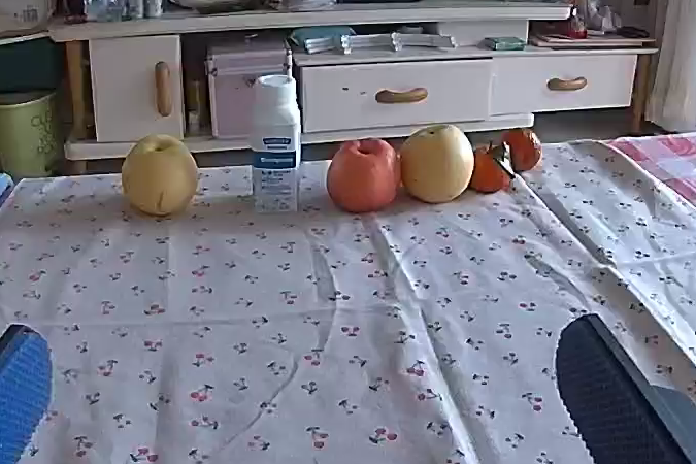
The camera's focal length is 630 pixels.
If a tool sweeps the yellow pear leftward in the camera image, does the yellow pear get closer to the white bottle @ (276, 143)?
no
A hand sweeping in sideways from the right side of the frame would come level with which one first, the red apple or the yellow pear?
the red apple
